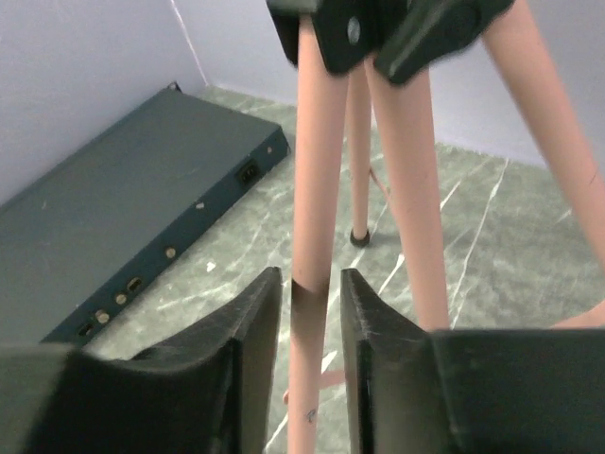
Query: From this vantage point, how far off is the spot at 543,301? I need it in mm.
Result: 320 mm.
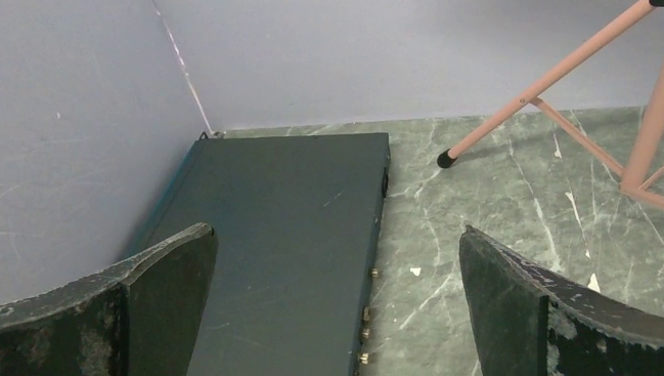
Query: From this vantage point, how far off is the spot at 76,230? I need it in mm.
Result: 488 mm.
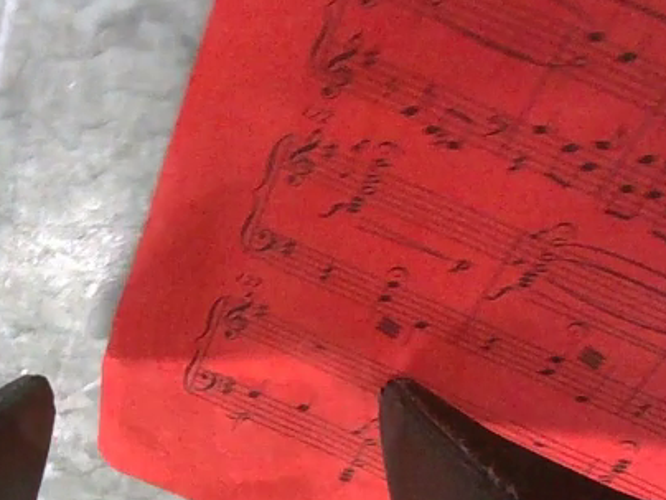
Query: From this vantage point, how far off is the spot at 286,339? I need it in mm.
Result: 152 mm.
